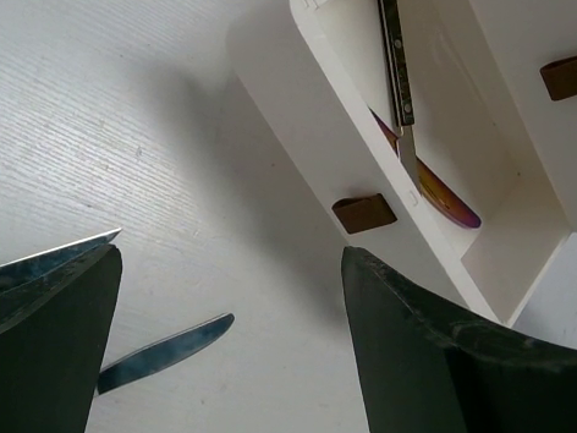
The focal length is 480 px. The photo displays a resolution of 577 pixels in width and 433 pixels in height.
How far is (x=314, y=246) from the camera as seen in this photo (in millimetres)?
422

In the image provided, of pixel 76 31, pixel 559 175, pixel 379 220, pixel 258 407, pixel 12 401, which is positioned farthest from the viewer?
pixel 258 407

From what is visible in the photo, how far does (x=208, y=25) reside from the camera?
0.366 m

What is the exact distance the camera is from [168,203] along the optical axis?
347 millimetres

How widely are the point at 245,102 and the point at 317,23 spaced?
15.0cm

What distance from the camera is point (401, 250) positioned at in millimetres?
305

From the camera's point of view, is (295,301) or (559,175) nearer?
(559,175)

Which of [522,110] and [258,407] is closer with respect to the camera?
[522,110]

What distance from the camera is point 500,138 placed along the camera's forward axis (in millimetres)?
414

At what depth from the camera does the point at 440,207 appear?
0.378 m

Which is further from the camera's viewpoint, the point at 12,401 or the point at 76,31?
the point at 76,31

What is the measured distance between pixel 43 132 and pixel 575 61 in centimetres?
32.1

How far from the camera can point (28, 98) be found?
294 mm

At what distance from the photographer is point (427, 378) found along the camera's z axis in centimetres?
8.3

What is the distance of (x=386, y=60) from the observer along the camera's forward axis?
1.153 ft

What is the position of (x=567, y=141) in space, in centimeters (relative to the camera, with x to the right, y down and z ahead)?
(17.6, -4.8, 31.5)

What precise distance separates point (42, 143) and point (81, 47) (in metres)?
0.072

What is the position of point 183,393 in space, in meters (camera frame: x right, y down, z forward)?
(-0.078, 0.131, 0.353)

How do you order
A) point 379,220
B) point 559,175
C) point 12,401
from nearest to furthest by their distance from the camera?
point 12,401, point 379,220, point 559,175

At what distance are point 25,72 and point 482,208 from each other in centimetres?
35.8

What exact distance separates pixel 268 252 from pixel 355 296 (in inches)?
10.27

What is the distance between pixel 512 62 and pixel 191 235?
0.243 m

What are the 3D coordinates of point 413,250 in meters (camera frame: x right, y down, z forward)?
(0.075, 0.020, 0.297)
